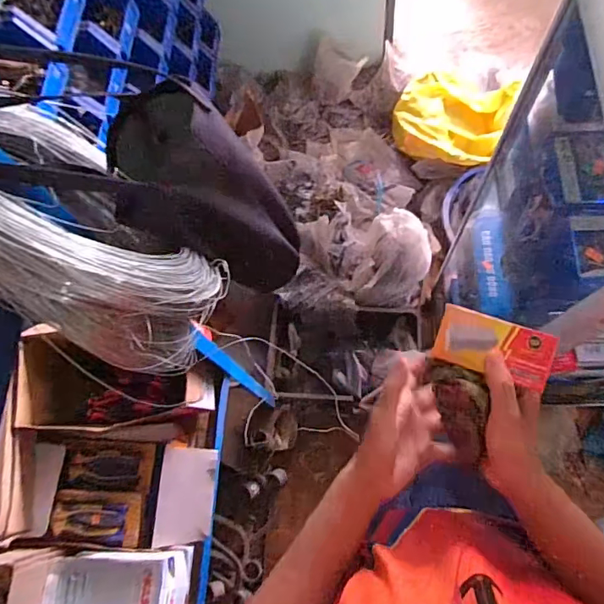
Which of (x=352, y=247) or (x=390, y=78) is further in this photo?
(x=390, y=78)

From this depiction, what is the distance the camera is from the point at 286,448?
1357mm

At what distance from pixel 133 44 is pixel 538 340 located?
41.25 inches

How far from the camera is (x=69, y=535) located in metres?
0.77

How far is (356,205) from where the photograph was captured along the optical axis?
4.898 feet

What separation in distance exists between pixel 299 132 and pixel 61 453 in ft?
4.71

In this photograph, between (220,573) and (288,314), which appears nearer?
(220,573)

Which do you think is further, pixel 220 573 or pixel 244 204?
pixel 220 573

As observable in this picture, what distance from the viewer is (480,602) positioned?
0.33m

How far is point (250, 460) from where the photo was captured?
1.31 meters

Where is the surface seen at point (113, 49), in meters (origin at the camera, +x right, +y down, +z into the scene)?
(-0.370, -0.506, 1.003)

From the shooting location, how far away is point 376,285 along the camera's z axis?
4.563 feet

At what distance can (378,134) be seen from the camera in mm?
1793

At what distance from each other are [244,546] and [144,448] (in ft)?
2.10

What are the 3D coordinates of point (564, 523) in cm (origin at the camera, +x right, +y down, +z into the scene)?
(24.3, 20.4, 41.4)

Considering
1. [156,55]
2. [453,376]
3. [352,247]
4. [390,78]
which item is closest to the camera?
[453,376]

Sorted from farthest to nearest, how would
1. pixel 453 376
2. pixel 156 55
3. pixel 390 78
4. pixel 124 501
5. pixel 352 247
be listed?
pixel 390 78
pixel 352 247
pixel 156 55
pixel 124 501
pixel 453 376

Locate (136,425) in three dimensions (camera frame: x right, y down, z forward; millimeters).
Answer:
(-244, 186, 743)

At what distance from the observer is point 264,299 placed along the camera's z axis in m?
1.43

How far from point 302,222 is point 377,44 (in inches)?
29.77

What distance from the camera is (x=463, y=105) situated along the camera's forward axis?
1.56 meters

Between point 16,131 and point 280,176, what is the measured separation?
3.989 ft

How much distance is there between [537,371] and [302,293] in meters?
1.03
